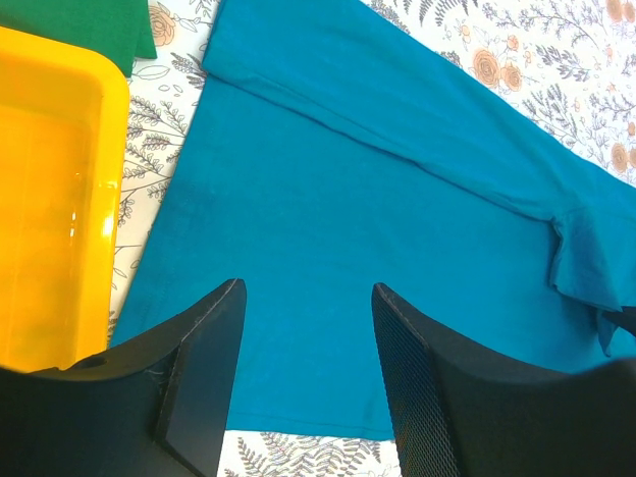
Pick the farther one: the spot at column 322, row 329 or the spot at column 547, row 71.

spot at column 547, row 71

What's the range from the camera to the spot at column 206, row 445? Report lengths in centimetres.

9.8

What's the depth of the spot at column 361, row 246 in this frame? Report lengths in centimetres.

31.9

